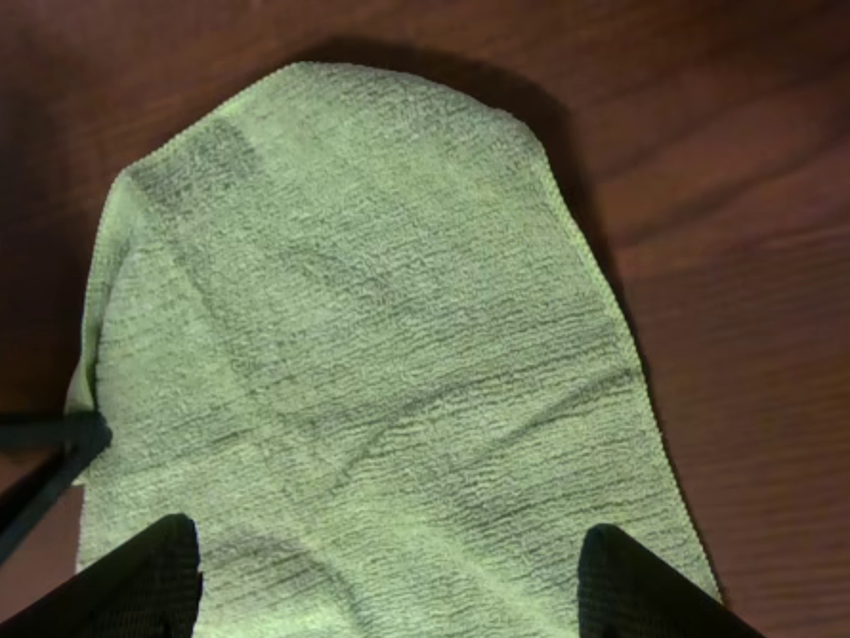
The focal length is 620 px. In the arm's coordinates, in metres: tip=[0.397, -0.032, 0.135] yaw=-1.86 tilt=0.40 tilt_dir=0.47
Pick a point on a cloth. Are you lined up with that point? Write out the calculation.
Cloth: pixel (361, 379)
Spot straight below the gripper: (496, 387)
Gap right in the picture ≈ -0.052 m
Gap up in the picture ≈ -0.001 m
Picture right, in the arm's axes = (cos(yaw), sin(yaw)) = (cos(-1.86), sin(-1.86)) = (-0.285, -0.958)
Picture up, in the arm's axes = (-sin(yaw), cos(yaw)) = (0.958, -0.285)
Move = gap right * picture right + gap up * picture up = -0.052 * (-0.285, -0.958) + (-0.001) * (0.958, -0.285) = (0.014, 0.050) m
Goal = tip + move = (0.397, -0.032) + (0.014, 0.050) = (0.411, 0.018) m
Length of the move = sqrt(0.014^2 + 0.050^2) = 0.052 m
Lined up (within 0.02 m)? 0.052 >= 0.02, so no
